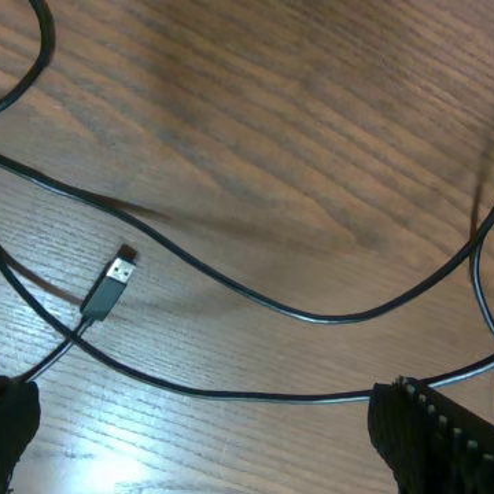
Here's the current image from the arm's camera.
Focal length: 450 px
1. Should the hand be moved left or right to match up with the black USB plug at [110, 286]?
Left.
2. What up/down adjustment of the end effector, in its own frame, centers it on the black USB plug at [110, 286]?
Down: 5.4 cm.
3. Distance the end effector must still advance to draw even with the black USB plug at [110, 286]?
Around 13.9 cm.
